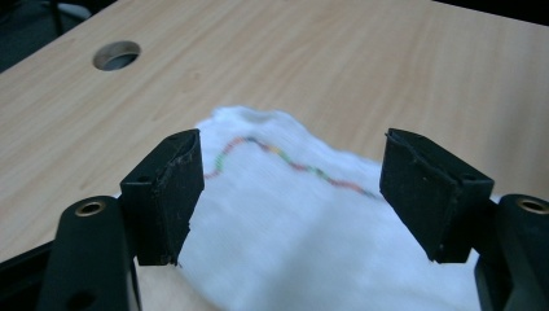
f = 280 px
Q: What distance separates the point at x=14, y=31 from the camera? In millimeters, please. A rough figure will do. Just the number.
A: 1544
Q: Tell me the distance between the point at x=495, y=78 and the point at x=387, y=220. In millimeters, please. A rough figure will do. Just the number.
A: 191
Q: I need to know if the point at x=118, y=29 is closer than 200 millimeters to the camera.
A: No
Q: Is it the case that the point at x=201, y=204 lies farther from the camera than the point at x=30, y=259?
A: Yes
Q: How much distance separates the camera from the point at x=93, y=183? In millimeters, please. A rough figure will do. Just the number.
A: 210
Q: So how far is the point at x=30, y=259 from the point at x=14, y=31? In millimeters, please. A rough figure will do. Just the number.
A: 2144
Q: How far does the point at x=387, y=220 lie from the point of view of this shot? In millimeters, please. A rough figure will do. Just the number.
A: 179
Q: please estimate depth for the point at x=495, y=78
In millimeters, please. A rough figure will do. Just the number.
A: 258
